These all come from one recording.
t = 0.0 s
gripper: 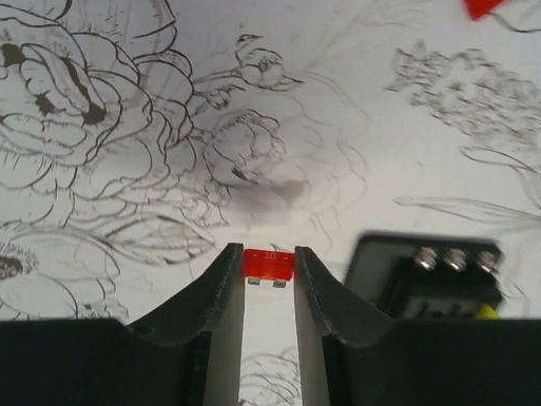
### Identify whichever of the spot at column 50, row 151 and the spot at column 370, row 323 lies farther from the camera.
Of the spot at column 50, row 151 and the spot at column 370, row 323, the more remote from the camera is the spot at column 50, row 151.

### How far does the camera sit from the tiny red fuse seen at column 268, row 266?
The tiny red fuse seen at column 268, row 266 appears at a camera distance of 6.0 in.

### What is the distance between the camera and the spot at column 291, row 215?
From where the picture was taken, the spot at column 291, row 215 is about 6.8 in away.

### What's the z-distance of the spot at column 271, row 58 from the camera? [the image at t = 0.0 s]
The spot at column 271, row 58 is at a depth of 5.4 in.

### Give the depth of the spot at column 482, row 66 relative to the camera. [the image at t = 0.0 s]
The spot at column 482, row 66 has a depth from the camera of 5.7 in.

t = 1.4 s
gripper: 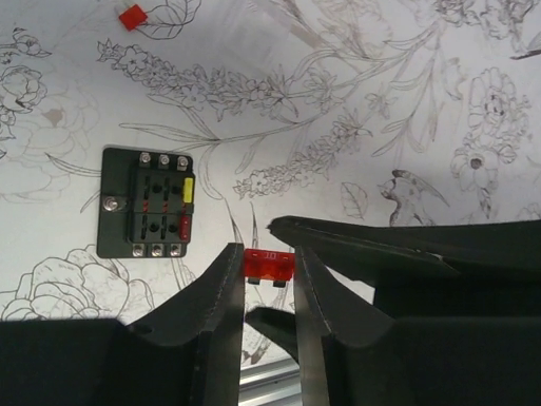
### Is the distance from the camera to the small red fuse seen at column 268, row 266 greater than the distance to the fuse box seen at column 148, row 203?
no

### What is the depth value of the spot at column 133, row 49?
Relative to the camera, the spot at column 133, row 49 sits at a depth of 12.6 in.

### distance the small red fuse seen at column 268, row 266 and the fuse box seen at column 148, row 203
Straight-line distance, the small red fuse seen at column 268, row 266 to the fuse box seen at column 148, row 203: 7.5 in.

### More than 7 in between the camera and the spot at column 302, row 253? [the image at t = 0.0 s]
no

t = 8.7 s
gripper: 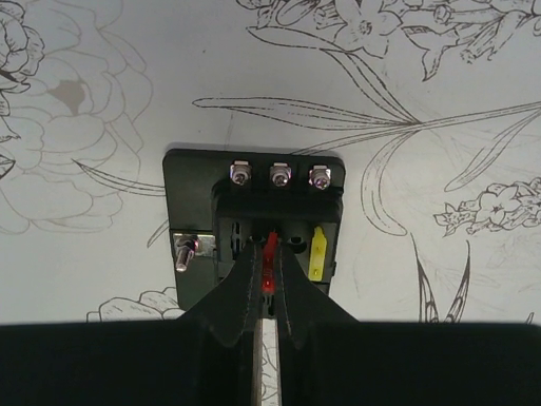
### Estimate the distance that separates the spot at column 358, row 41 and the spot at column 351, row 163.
In the real scene, the spot at column 358, row 41 and the spot at column 351, row 163 are separated by 1.8 in, point to point.

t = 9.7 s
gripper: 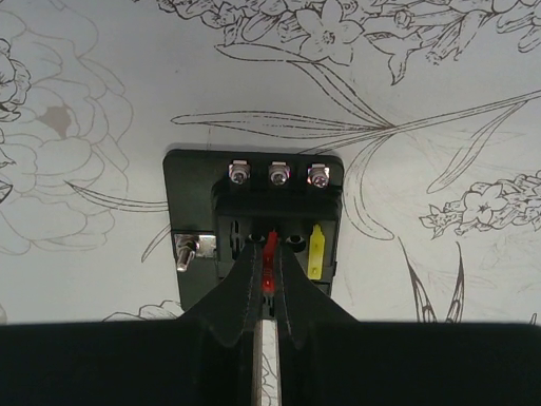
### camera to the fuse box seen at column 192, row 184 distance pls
The z-distance from the camera to the fuse box seen at column 192, row 184 is 6.5 in.

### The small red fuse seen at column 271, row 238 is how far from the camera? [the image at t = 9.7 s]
The depth of the small red fuse seen at column 271, row 238 is 6.0 in.

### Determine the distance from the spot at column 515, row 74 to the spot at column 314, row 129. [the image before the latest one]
The straight-line distance between the spot at column 515, row 74 and the spot at column 314, row 129 is 2.8 in.

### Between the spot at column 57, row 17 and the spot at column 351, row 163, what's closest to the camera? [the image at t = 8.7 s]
The nearer to the camera, of the spot at column 57, row 17 and the spot at column 351, row 163, is the spot at column 57, row 17.

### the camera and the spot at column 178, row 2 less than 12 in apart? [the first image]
yes

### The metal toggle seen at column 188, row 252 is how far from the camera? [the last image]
From the lens, the metal toggle seen at column 188, row 252 is about 7.0 in away.

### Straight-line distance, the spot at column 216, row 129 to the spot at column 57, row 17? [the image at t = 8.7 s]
The 3D distance between the spot at column 216, row 129 and the spot at column 57, row 17 comes to 2.5 in.

